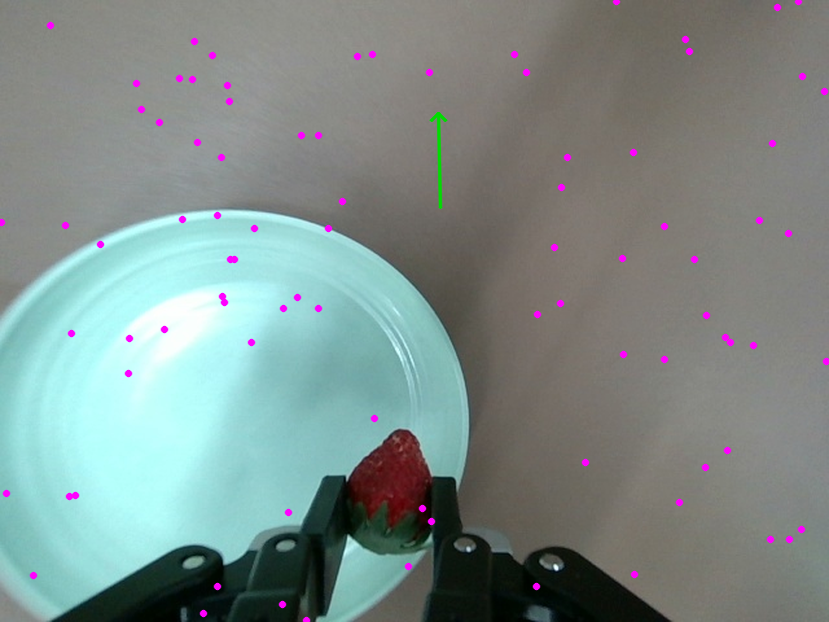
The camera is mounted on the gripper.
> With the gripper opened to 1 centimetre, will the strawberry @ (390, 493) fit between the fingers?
No
